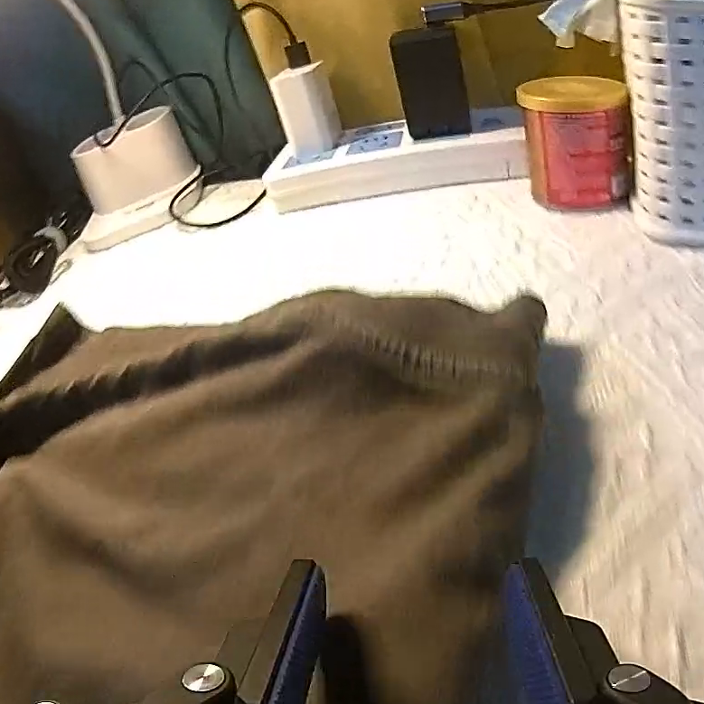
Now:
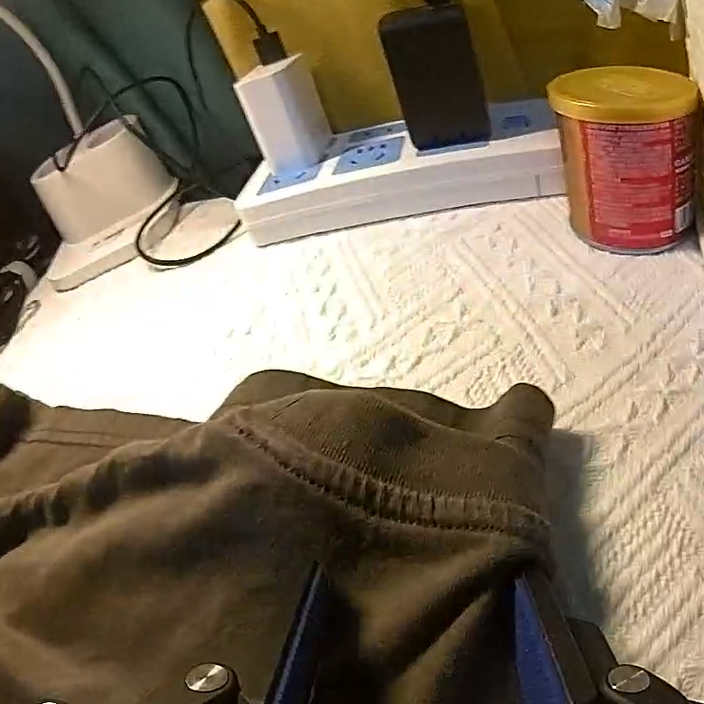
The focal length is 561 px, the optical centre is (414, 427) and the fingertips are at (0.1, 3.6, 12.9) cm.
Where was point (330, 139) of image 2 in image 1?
[340, 133]
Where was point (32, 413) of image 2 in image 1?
[81, 334]
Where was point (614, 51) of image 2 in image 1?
[570, 65]
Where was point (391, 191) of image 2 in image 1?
[392, 170]
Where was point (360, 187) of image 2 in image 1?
[367, 166]
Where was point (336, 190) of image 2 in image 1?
[347, 168]
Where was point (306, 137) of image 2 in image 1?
[325, 128]
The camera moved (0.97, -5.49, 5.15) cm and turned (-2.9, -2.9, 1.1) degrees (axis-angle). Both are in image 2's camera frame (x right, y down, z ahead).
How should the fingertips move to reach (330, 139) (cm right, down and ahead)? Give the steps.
Same point in image 1: (340, 133)
Lens distortion: too large to triangulate
Depth by eye ≈ 26.9 cm
Right of the camera ≈ -4.5 cm
Down from the camera ≈ -15.4 cm
From the fingertips = (right, down, depth) − fingertips = (-4.5, -15.4, 26.9) − (0.1, 3.6, 12.9) = (-4.6, -19.0, 14.0) cm
Between the fingers? no
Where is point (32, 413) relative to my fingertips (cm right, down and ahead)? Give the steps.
Same point in image 1: (81, 334)
Lens distortion: too large to triangulate
Depth by eye ≈ 21.4 cm
Right of the camera ≈ -17.6 cm
Down from the camera ≈ -0.6 cm
From the fingertips = (right, down, depth) − fingertips = (-17.6, -0.6, 21.4) − (0.1, 3.6, 12.9) = (-17.7, -4.2, 8.5) cm
Between the fingers? no
